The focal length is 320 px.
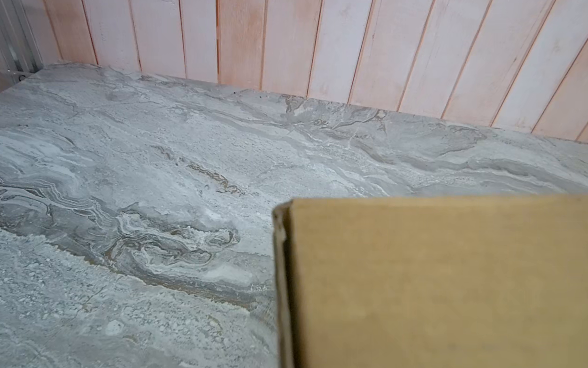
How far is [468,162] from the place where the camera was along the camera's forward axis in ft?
1.345

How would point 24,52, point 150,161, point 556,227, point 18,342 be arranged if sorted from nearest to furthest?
1. point 556,227
2. point 18,342
3. point 150,161
4. point 24,52

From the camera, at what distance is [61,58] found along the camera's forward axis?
0.501 m

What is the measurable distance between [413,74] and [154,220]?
1.317 feet

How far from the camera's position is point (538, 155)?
17.71 inches

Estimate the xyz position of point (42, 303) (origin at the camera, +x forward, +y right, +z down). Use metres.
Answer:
(0.198, -0.166, 0.074)

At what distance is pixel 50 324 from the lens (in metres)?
0.188

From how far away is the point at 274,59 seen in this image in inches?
18.99

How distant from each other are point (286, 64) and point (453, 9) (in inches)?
8.95

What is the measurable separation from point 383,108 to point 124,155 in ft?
1.217

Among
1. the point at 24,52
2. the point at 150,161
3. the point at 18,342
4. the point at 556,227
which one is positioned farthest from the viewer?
the point at 24,52

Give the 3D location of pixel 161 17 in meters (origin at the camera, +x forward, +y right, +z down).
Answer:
(0.464, -0.186, -0.214)

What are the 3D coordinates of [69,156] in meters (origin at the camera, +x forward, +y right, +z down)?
(0.318, -0.227, -0.024)

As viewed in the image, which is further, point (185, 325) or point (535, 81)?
point (535, 81)

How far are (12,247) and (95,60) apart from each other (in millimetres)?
361

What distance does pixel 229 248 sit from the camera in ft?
0.833

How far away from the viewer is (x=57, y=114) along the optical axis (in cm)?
37.3

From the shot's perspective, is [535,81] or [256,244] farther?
[535,81]

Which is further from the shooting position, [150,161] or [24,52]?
[24,52]

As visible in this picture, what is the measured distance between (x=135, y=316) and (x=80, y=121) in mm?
265

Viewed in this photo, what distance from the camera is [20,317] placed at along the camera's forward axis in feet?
0.621

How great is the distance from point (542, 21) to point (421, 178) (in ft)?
0.871

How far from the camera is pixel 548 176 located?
41.1 cm
